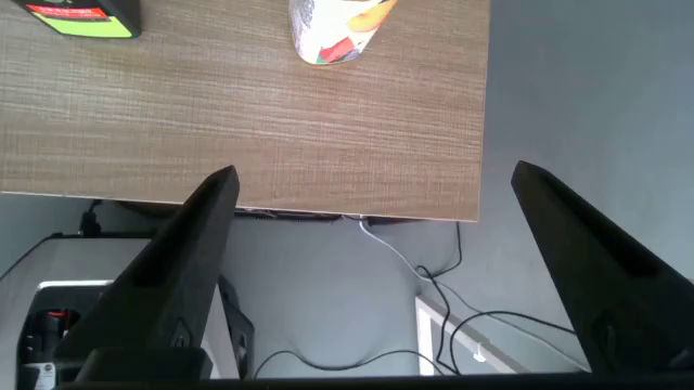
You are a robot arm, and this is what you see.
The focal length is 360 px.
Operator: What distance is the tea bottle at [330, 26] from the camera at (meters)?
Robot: 0.230
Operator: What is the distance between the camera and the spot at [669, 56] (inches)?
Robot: 52.9
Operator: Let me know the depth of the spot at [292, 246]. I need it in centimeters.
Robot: 104.5
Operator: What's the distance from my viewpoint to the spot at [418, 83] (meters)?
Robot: 0.344
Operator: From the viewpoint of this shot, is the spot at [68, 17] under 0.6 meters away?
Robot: Yes.
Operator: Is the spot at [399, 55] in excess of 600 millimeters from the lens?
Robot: No.
